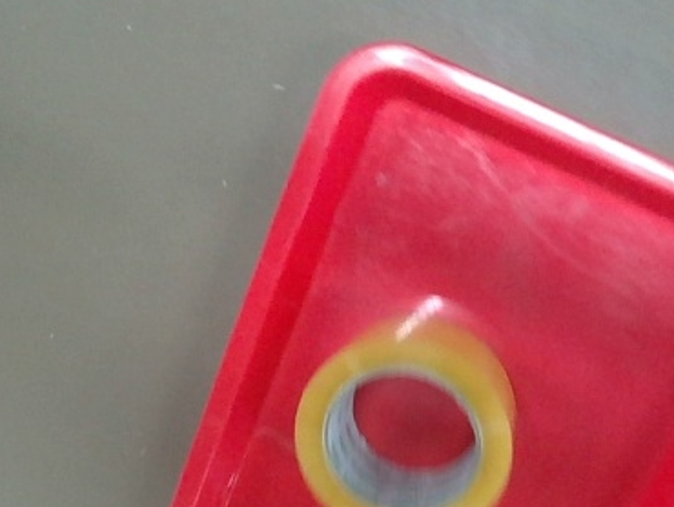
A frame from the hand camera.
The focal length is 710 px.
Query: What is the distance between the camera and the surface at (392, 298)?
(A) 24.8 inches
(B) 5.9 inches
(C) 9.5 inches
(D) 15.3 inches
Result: D
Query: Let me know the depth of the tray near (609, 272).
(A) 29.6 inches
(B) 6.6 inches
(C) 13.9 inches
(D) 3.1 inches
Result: C
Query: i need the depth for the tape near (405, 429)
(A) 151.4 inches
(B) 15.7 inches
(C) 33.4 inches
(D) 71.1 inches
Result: B
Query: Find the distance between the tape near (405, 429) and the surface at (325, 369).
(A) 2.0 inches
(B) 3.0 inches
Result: B
